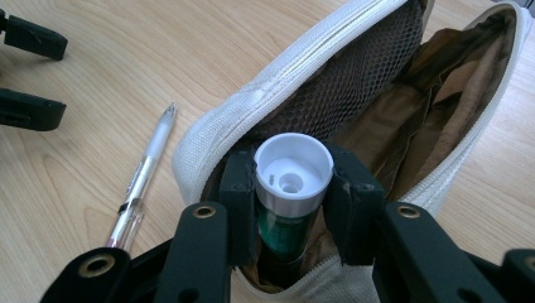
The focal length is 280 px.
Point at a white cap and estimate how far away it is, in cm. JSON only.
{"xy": [292, 155], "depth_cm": 9.8}
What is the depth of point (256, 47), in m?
0.273
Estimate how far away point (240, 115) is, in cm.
10.4
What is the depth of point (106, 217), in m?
0.181
